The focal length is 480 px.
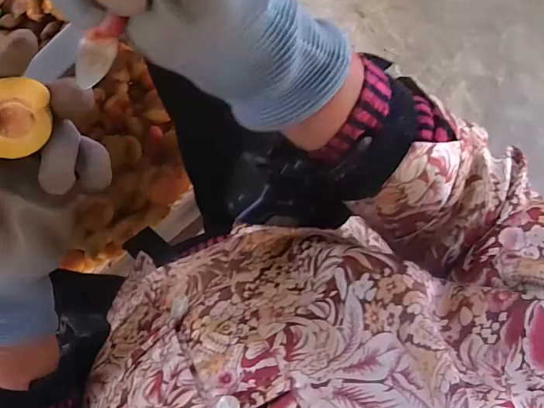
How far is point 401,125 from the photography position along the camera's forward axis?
204 mm

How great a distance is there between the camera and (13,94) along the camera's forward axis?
206mm

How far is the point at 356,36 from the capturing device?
81.4 cm

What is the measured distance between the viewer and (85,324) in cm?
30.3

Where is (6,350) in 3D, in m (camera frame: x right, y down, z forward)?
(-0.145, 0.086, 0.230)

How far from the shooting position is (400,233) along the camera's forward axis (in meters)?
0.246

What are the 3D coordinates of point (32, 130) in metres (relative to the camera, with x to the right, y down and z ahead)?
(-0.116, -0.037, 0.212)

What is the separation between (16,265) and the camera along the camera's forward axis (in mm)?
221

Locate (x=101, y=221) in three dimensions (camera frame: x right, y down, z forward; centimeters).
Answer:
(-20.3, 2.1, 54.5)

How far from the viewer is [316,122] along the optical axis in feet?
0.658

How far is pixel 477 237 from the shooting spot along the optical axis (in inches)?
9.05

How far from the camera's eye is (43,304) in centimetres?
24.5
